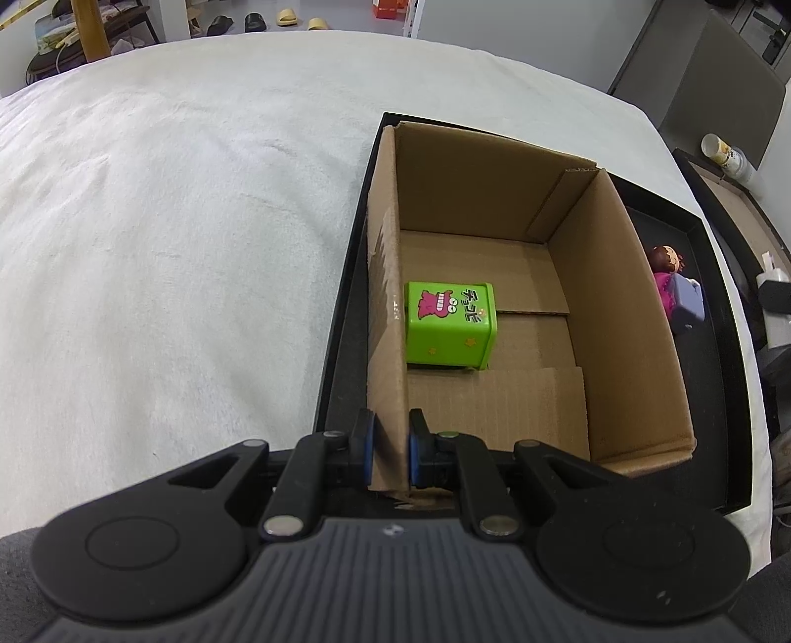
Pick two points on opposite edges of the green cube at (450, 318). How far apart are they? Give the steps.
Physical size ≈ 4.5 cm
Edge pixels: (449, 367), (451, 283)
Size in pixels = √((451 − 449)² + (367 − 283)²) = 84 px
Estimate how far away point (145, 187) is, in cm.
25.2
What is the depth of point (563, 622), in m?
0.034
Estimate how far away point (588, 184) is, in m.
0.206
